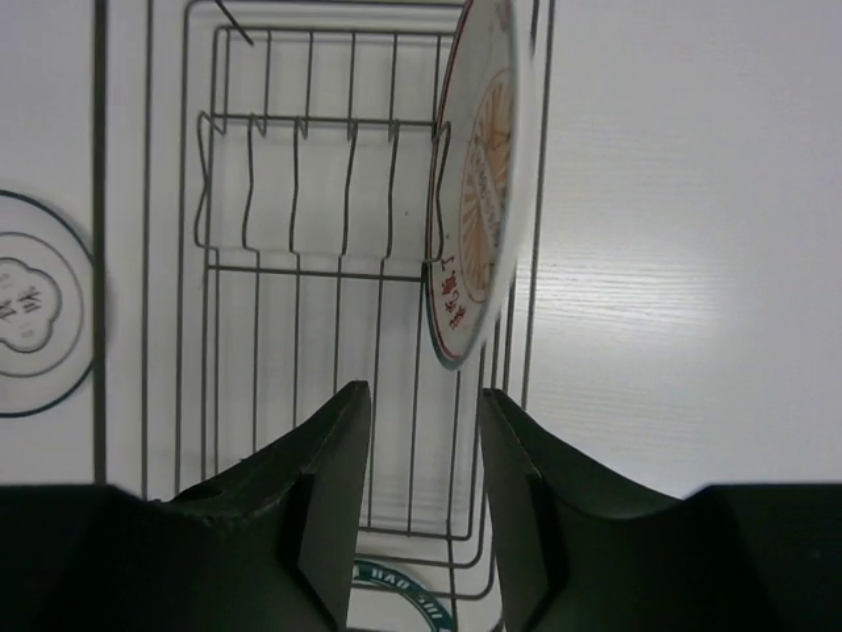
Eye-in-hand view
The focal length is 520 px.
1. State the lateral offset of the plate at x=45, y=260 with respect to the gripper tips. (in cm)
30 centimeters left.
2. How far ahead of the fingertips, along the gripper's axis, is the plate at x=45, y=260? (in cm)
~23 centimeters.
